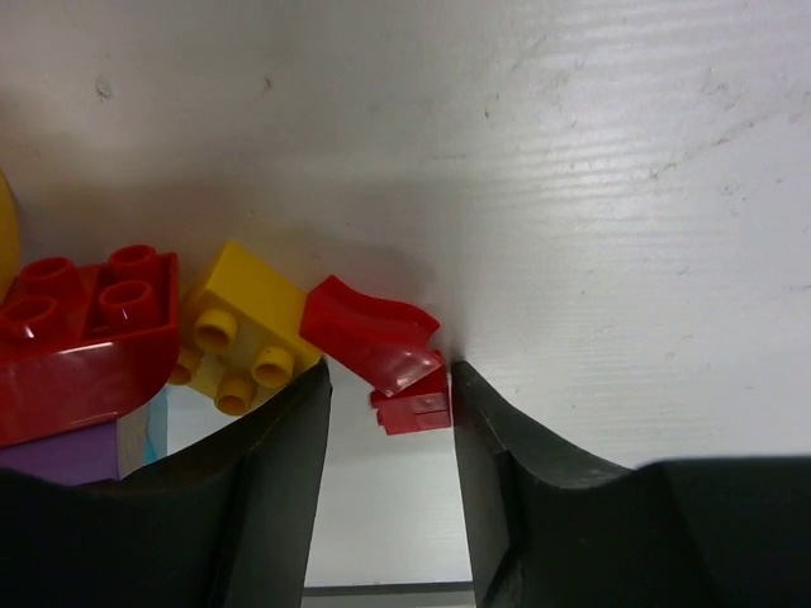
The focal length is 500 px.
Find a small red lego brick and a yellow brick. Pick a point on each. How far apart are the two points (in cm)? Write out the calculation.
Small red lego brick: pixel (378, 336), depth ≈ 12.4 cm
Yellow brick: pixel (241, 313), depth ≈ 11.1 cm
Difference across the image ≈ 3.0 cm
Depth difference = 12.4 − 11.1 = 1.3 cm
Straight-line distance = √(difference across the image² + depth difference²) = √(3.0² + 1.3²) = 3.3 cm
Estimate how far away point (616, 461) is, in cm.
18.0
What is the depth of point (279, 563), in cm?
8.6
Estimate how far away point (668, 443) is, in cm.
17.3
